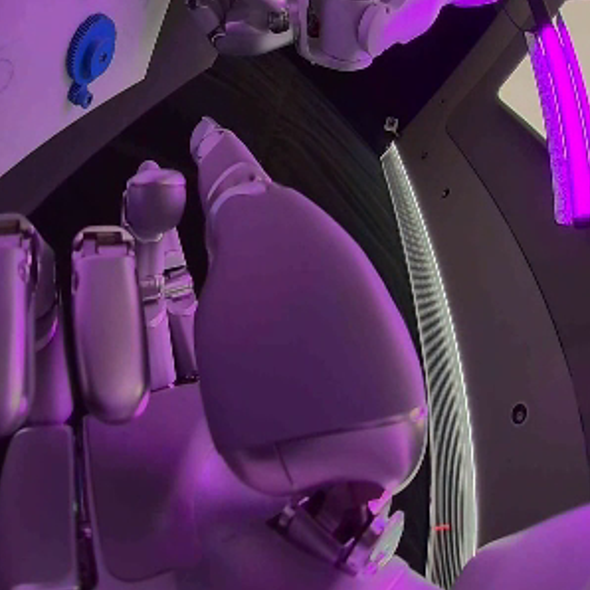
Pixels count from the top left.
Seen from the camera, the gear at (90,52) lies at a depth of 0.14 m.
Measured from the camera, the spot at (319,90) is 2.36 m away.
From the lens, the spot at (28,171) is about 0.17 m away.
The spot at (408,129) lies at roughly 2.85 m from the camera.
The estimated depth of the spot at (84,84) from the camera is 0.16 m.
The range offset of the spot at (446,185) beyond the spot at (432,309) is 0.34 m.
